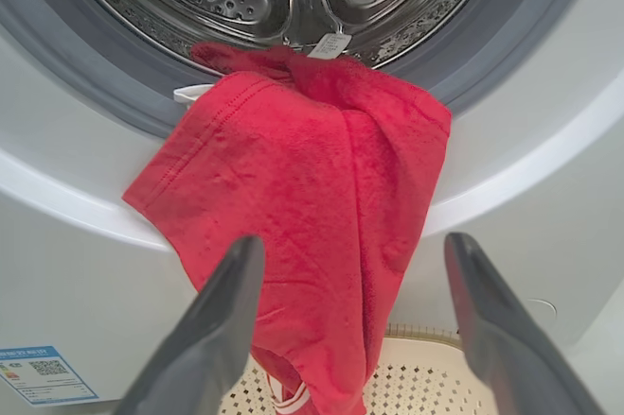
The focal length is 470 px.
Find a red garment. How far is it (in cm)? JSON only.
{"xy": [297, 163], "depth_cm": 22.7}
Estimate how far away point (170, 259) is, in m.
0.296
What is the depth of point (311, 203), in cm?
22.9
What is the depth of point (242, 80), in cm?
24.1
